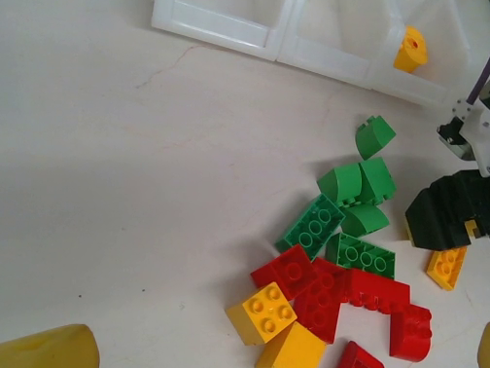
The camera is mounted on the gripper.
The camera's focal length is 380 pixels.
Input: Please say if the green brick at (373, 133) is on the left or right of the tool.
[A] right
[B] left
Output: A
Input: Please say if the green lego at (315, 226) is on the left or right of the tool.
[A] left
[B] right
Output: B
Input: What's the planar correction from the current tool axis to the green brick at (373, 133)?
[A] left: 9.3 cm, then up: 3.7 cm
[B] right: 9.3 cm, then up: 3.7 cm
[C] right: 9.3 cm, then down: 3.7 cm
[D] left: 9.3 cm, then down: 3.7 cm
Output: C
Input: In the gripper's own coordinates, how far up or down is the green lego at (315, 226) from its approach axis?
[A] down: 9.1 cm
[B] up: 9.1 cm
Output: A
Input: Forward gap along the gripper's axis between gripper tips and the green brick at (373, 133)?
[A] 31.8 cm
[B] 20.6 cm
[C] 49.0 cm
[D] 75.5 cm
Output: A
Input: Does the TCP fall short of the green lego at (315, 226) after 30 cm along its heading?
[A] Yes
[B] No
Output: B
